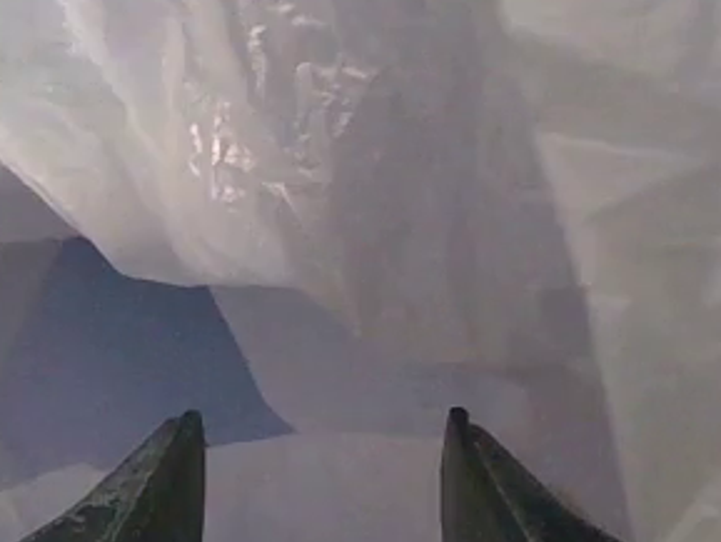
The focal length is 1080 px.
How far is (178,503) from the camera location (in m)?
0.12

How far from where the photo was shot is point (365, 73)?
13.0cm

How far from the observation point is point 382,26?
12.6 centimetres

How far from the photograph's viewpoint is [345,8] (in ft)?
0.41

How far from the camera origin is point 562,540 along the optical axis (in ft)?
0.33
